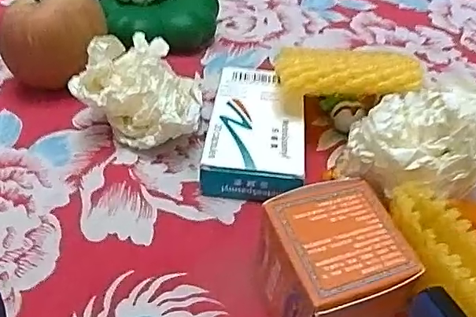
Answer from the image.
If a marble started at the orange box @ (330, 263) and rolled straight toward the right edge of the photo, would it cross the photo's centre line? -> no
Measuring horizontal pixel position from the image's left edge, is the apple farther from that edge than the green toy? -> no
If the camera were centred on the apple and should pan to centre the green toy, which pan direction would be an error, left or right? -> left
Suppose a half-photo thumbnail must exclude the part of the orange box @ (330, 263). Which half, left or right, should it show? -> left
